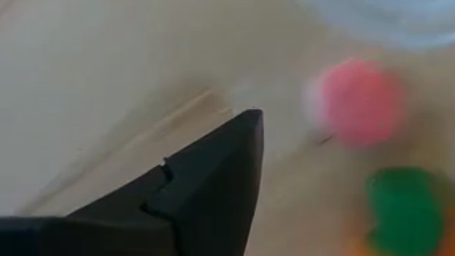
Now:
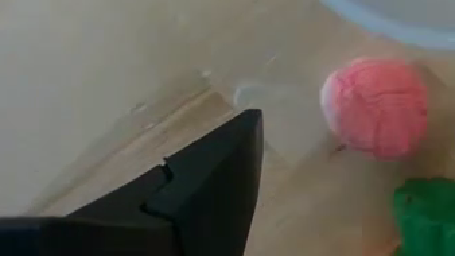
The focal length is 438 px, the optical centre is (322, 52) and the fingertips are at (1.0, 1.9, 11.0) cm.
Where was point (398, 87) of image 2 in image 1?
[375, 86]
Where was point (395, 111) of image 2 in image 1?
[372, 107]
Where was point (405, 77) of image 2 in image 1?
[382, 77]
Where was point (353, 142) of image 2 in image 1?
[336, 134]
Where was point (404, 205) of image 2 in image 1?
[380, 191]
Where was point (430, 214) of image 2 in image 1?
[402, 199]
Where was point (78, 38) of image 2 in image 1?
[91, 43]
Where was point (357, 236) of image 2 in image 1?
[337, 218]
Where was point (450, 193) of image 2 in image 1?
[421, 180]
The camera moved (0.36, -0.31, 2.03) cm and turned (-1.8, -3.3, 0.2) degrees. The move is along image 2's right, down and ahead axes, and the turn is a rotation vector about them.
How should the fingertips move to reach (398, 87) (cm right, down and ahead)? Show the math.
Match in image 1: (375, 86)
Lens distortion: small
Corrected for the turn = (375, 86) rotated by (1.8, 3.3, -0.2) degrees = (401, 72)
Shift in y = 72 − 87 = -15 px
Pixels from centre = 72 − 52 = 20 px
Depth = (focal length × move down − pixels from centre × move ahead) ÷ shift = (438 × (-0.31) − 20 × 2.03) ÷ (-15) = (-135.78 − 40.6) ÷ (-15) = -176.38 ÷ (-15) = 11.8 cm
Right of the camera = (x − centre x) × depth ÷ focal length = (398 − 322) × 11.8 ÷ 438 = 2.0 cm
Down from the camera = (y − centre y) × depth ÷ focal length = (87 − 52) × 11.8 ÷ 438 = 0.9 cm
From the fingertips = (right, down, depth) − fingertips = (2.0, 0.9, 11.8) − (1.0, 1.9, 11.0) = (1.0, -1.0, 0.8) cm
Is that point where the fingertips would close? maybe
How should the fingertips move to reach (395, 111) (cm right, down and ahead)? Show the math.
Match in image 1: (372, 107)
Lens distortion: small
Corrected for the turn = (372, 107) rotated by (1.8, 3.3, -0.2) degrees = (398, 93)
Shift in y = 93 − 111 = -18 px
Pixels from centre = 93 − 52 = 41 px
Depth = (focal length × move down − pixels from centre × move ahead) ÷ shift = (438 × (-0.31) − 41 × 2.03) ÷ (-18) = (-135.78 − 83.23) ÷ (-18) = -219.01 ÷ (-18) = 12.2 cm
Right of the camera = (x − centre x) × depth ÷ focal length = (395 − 322) × 12.2 ÷ 438 = 2.0 cm
Down from the camera = (y − centre y) × depth ÷ focal length = (111 − 52) × 12.2 ÷ 438 = 1.6 cm
From the fingertips = (right, down, depth) − fingertips = (2.0, 1.6, 12.2) − (1.0, 1.9, 11.0) = (1.0, -0.3, 1.2) cm
Is that point where the fingertips would close? maybe
